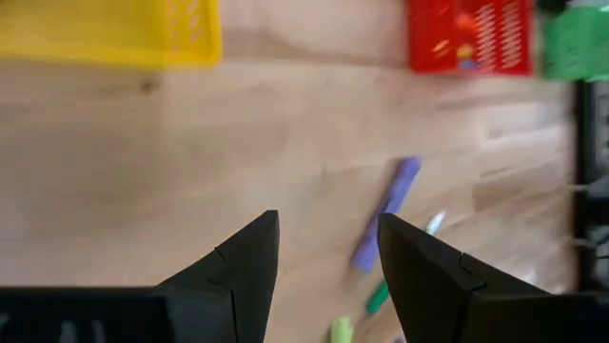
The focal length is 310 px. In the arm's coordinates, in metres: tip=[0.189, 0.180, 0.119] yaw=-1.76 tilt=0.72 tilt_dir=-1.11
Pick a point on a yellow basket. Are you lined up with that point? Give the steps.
Yellow basket: at (143, 33)
Spot straight below the gripper: (221, 212)
Error right in the picture ~ -0.051 m
Error up in the picture ~ 0.103 m
Picture right, in the arm's axes = (cos(yaw), sin(yaw)) = (cos(-1.76), sin(-1.76)) = (-0.188, -0.982)
Picture up, in the arm's axes = (-sin(yaw), cos(yaw)) = (0.982, -0.188)
Move = error right * picture right + error up * picture up = -0.051 * (-0.188, -0.982) + 0.103 * (0.982, -0.188) = (0.111, 0.031) m
New position = tip + move = (0.189, 0.180) + (0.111, 0.031) = (0.300, 0.211) m
Length of the move = sqrt(0.111**2 + 0.031**2) = 0.115 m
Lined up (within 0.02 m)? 0.115 >= 0.02, so no
